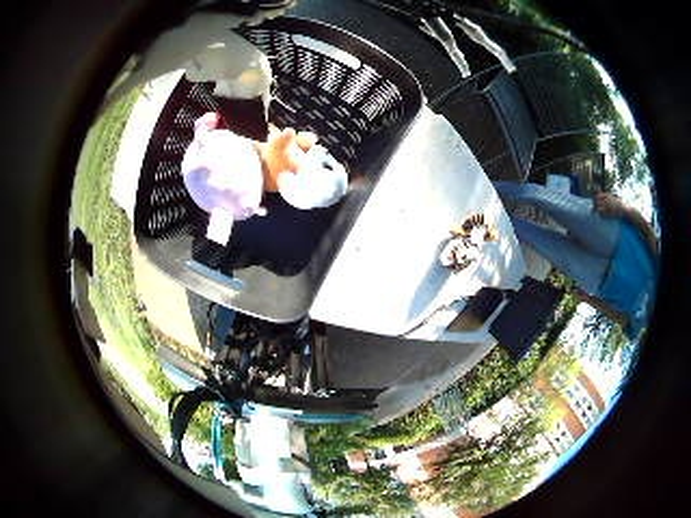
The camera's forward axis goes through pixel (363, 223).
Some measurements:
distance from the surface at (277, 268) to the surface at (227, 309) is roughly 13 in
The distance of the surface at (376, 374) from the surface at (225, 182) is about 85 in.
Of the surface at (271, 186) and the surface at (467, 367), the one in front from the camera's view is the surface at (271, 186).
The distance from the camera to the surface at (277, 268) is 11 in.
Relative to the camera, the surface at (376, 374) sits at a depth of 60 in.
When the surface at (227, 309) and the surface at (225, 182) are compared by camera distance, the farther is the surface at (227, 309).
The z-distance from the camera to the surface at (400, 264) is 15 in.
